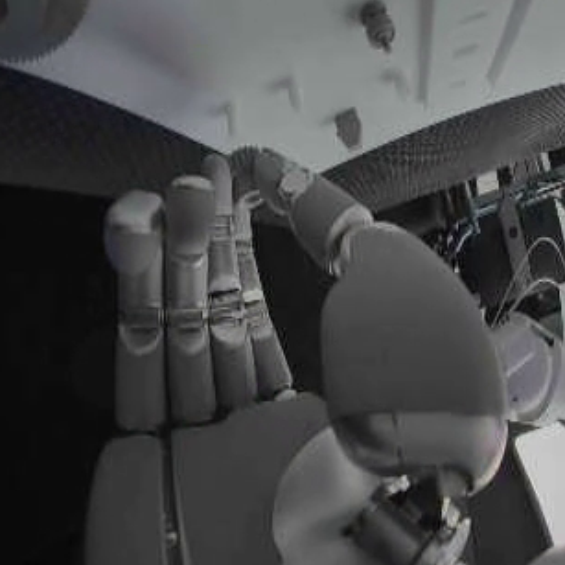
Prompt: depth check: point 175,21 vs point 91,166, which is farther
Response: Point 91,166

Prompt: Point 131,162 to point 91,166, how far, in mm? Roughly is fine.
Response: Around 32 millimeters

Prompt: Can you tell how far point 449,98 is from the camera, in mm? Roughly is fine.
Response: Around 160 millimeters

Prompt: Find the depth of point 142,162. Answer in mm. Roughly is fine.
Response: Around 169 millimeters

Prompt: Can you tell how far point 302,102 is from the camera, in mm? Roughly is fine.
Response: Around 148 millimeters

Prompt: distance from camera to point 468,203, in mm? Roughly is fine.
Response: Around 793 millimeters

